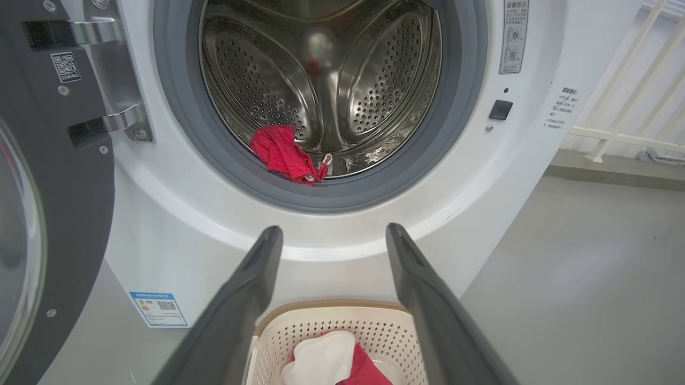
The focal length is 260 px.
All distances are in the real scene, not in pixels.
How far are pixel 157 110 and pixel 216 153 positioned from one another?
0.074m

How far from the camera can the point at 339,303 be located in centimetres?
44.9

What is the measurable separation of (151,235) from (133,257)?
60 mm

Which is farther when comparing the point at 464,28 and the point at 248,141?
the point at 248,141

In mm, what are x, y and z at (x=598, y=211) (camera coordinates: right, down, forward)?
(1114, 106, 1105)

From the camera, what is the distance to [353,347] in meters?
0.423

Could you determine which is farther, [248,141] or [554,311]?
[554,311]

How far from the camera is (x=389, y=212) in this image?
39.3 centimetres

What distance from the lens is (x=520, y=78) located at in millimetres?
295

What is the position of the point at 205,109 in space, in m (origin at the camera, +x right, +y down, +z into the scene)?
(-0.155, -0.087, 0.291)

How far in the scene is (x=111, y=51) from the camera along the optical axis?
227mm

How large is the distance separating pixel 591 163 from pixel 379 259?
5.274ft

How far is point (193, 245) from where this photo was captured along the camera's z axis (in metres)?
0.366

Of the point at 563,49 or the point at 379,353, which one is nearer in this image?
the point at 563,49

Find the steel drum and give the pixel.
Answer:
[375, 81]

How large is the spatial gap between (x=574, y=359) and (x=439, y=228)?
50.5 centimetres

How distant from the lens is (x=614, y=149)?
143.9 centimetres

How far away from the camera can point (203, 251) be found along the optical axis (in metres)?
0.373
